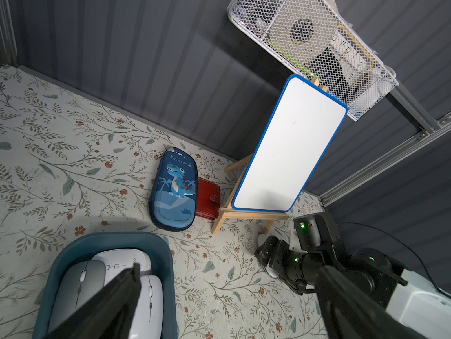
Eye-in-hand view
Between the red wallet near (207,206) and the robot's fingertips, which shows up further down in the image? The robot's fingertips.
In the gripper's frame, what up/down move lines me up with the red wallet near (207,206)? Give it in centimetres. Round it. 22 centimetres down.
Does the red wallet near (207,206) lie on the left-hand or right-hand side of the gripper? Left.
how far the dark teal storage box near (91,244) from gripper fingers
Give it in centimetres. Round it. 30 centimetres.
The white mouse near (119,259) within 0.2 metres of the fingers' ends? No.
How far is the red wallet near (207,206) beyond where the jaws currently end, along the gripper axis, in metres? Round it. 0.34 metres.
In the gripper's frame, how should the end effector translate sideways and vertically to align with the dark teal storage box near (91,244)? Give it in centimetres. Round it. 21 centimetres left; 15 centimetres down.
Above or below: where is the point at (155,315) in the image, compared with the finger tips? Below.
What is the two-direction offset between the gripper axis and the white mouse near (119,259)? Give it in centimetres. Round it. 18 centimetres left; 19 centimetres down.
